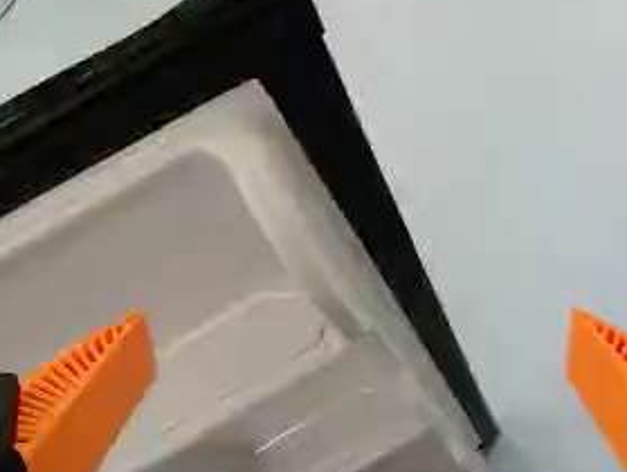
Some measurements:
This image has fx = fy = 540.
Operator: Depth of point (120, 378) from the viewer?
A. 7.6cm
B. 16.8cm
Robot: B. 16.8cm
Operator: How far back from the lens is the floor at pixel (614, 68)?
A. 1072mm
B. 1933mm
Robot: A. 1072mm
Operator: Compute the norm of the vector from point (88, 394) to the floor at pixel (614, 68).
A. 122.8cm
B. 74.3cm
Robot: A. 122.8cm
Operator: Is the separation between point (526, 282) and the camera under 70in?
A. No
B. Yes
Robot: B. Yes
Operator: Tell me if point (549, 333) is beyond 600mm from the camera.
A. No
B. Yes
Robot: B. Yes
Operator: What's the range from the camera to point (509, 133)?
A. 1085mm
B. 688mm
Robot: A. 1085mm
